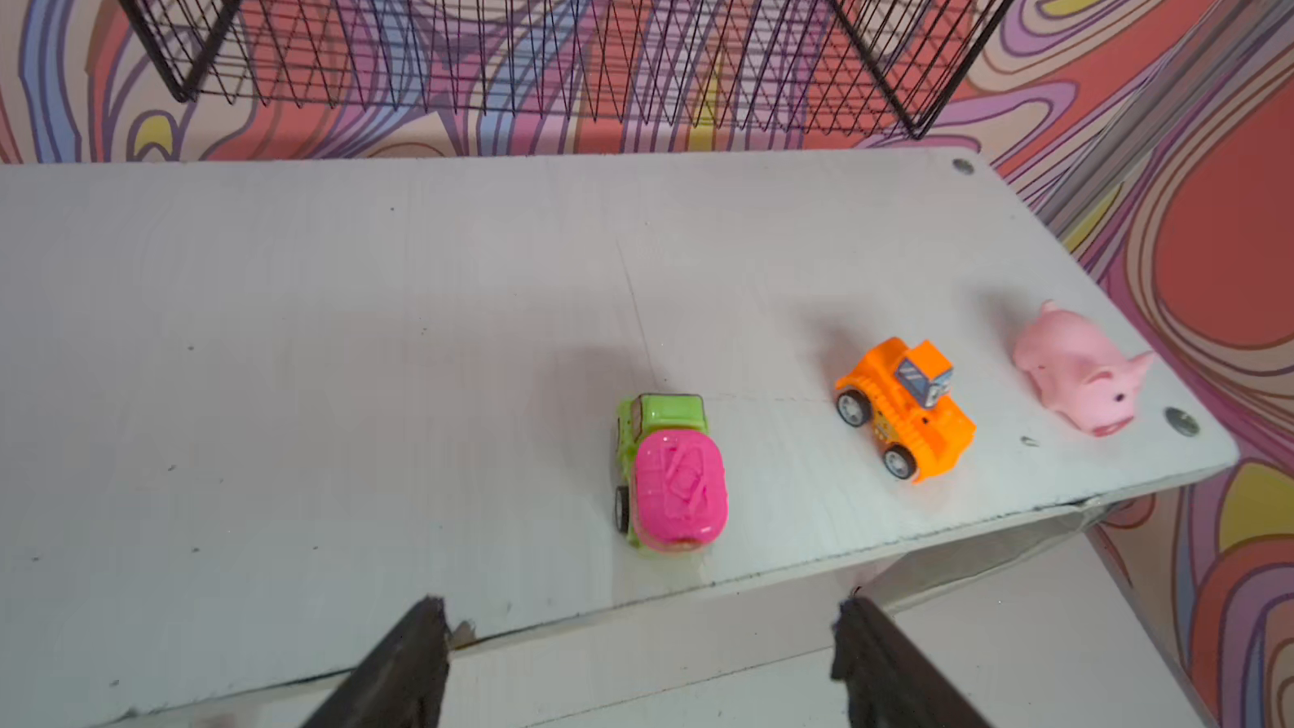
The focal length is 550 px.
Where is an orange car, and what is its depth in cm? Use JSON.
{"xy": [905, 409], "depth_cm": 18.7}
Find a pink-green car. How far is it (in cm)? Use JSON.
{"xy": [669, 472], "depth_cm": 14.7}
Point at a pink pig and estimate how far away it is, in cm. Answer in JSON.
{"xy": [1083, 377], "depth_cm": 20.7}
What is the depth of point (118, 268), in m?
0.198
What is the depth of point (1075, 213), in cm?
65.3
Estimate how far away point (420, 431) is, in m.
0.179
